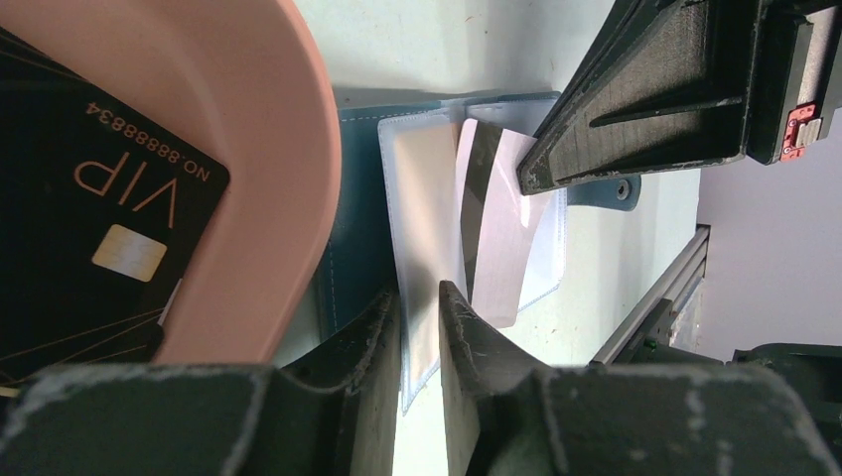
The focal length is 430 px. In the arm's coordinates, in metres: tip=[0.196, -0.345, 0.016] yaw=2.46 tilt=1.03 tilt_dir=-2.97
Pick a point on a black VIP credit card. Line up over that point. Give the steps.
Black VIP credit card: pixel (112, 190)
Where the gripper would land: (418, 290)
Offset right in the image ~ -0.086 m
Offset up in the image ~ 0.039 m
Image right, in the arm's axes = (cos(yaw), sin(yaw)) = (cos(2.46), sin(2.46)) = (-0.777, 0.630)
Image up, in the arm's axes = (-sin(yaw), cos(yaw)) = (-0.630, -0.777)
Move = offset right * image right + offset up * image up = -0.086 * (-0.777, 0.630) + 0.039 * (-0.630, -0.777) = (0.042, -0.084) m
Target = tip + move = (0.196, -0.345) + (0.042, -0.084) = (0.238, -0.429) m
Length of the move = sqrt(0.042**2 + (-0.084)**2) = 0.094 m
Lined up before the move (within 0.02 m)? 0.094 >= 0.02, so no
